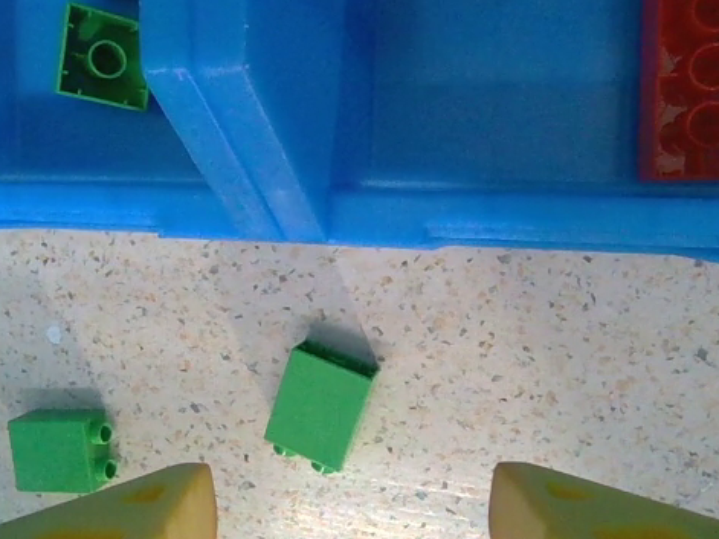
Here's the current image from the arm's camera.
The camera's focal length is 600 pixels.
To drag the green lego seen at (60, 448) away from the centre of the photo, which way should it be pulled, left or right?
left
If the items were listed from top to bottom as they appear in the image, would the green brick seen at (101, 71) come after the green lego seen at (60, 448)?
no
